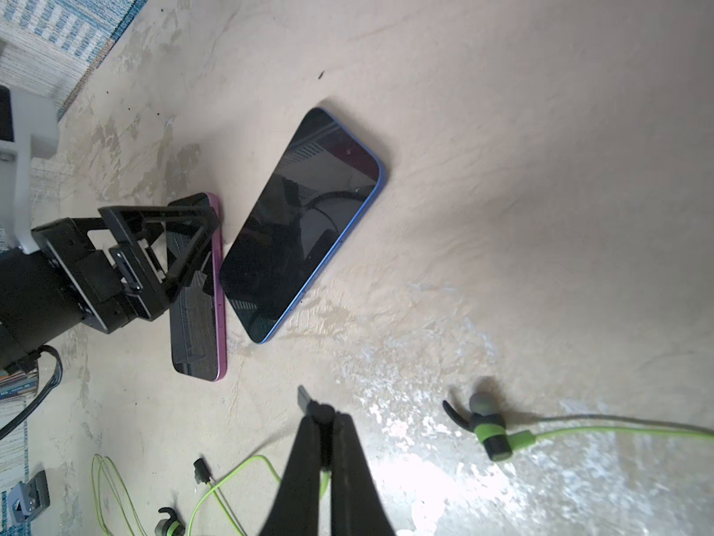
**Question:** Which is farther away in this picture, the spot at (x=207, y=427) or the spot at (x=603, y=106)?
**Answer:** the spot at (x=207, y=427)

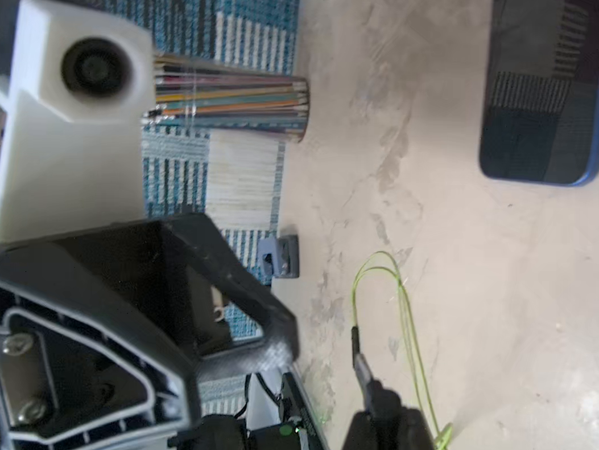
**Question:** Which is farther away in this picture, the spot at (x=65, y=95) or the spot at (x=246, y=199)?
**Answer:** the spot at (x=246, y=199)

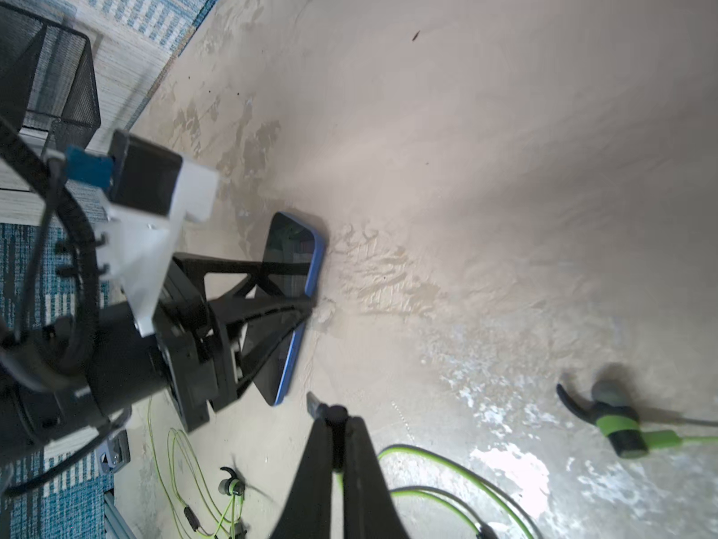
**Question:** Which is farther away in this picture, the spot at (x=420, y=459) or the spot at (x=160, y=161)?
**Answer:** the spot at (x=420, y=459)

